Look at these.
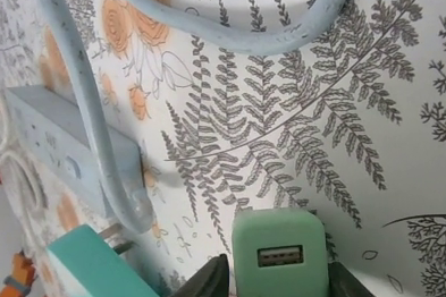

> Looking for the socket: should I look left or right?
left
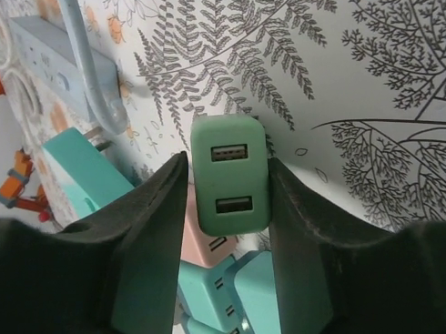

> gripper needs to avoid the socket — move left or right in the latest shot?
right
